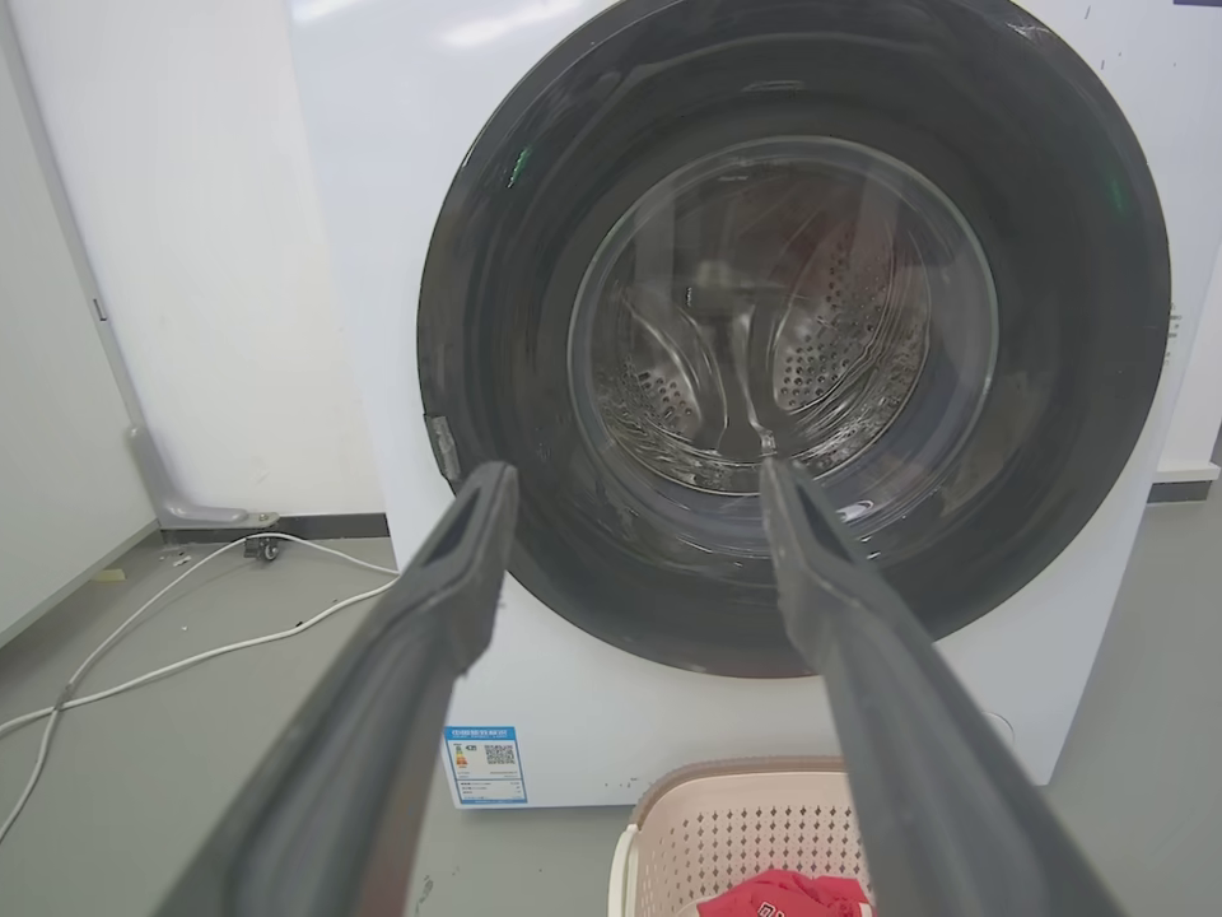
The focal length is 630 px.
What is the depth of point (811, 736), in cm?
58.9
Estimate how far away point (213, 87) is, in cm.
87.7
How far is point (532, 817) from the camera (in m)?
0.653
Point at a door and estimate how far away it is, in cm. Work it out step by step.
Location: (1087, 382)
Edge pixels: (416, 339), (1166, 339)
Size in pixels = 1166 - 416 = 750 px
Actual size: about 49.0 cm
Depth = focal length * actual size / size in pixels = 630 * 49.0 / 750 = 41.2 cm
